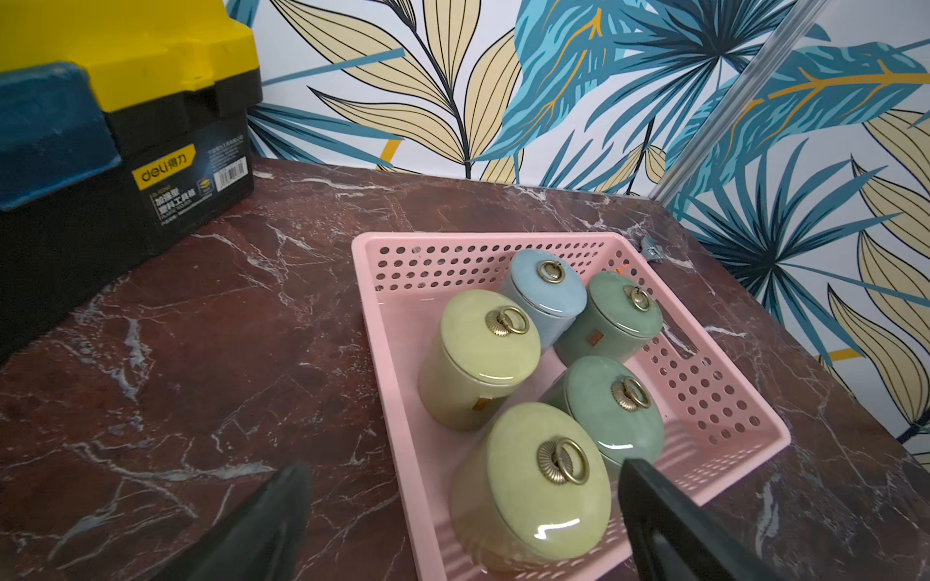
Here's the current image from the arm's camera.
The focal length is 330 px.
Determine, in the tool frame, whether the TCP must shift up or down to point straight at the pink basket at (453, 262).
down
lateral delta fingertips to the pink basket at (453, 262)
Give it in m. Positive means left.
0.011
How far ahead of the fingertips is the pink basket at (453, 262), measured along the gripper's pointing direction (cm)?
25.1
